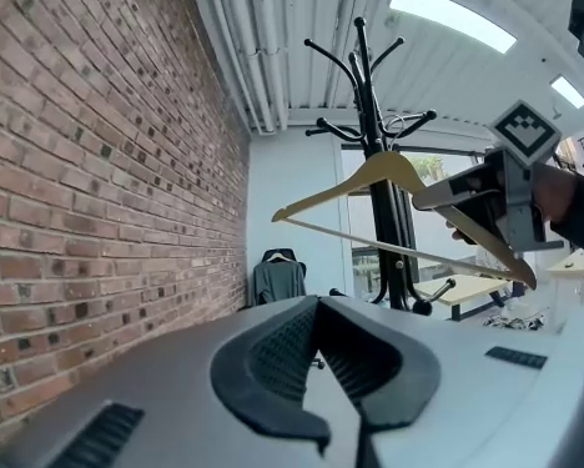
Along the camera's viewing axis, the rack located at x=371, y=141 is 33.9 cm out.
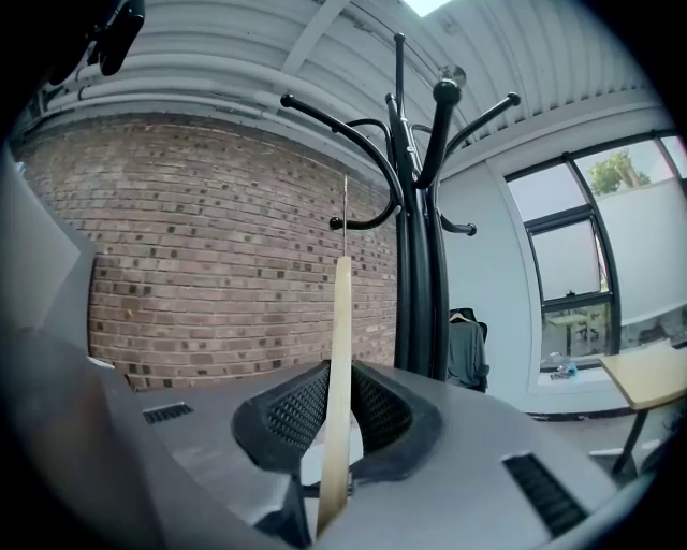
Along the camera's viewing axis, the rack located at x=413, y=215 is 16.7 cm out.
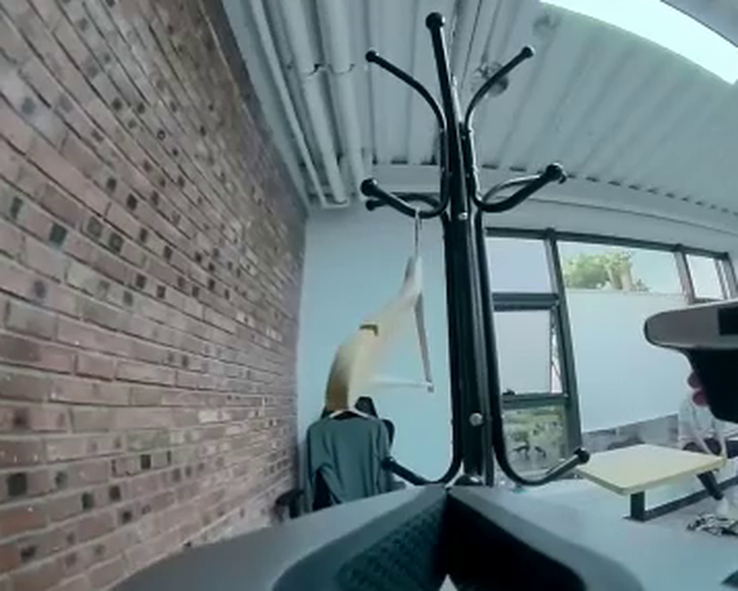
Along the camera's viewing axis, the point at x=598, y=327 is 218.7 cm out.
